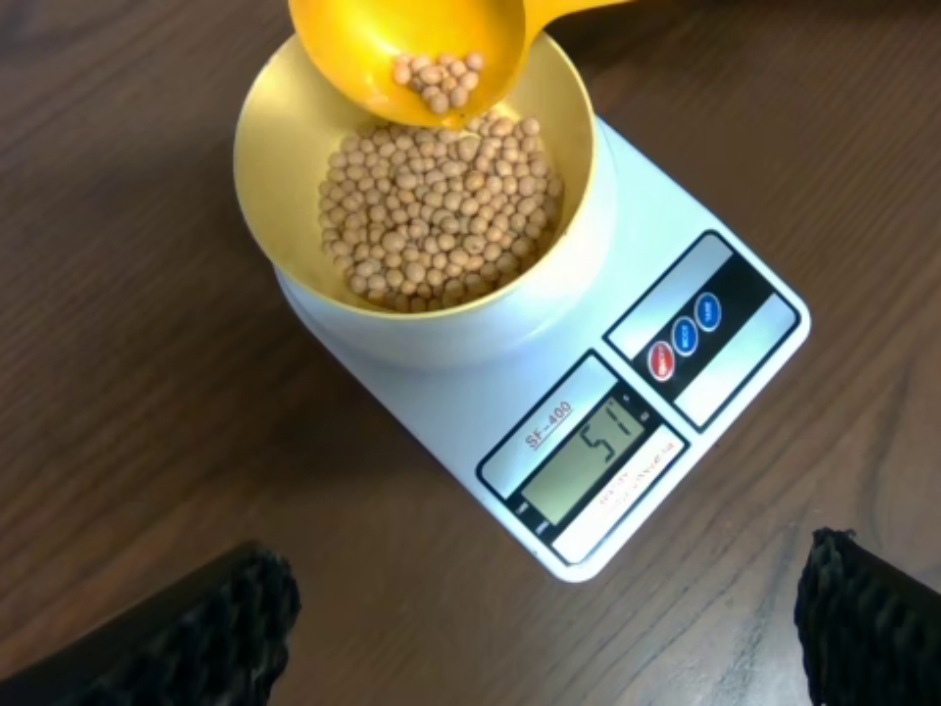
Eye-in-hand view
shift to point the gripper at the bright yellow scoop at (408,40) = 5.1 cm left and 7.3 cm up
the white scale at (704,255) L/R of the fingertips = Right
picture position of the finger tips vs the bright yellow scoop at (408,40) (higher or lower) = Lower
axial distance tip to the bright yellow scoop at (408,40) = 18.6 cm
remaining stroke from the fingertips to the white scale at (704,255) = 18.8 cm
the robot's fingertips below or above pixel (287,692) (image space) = Above
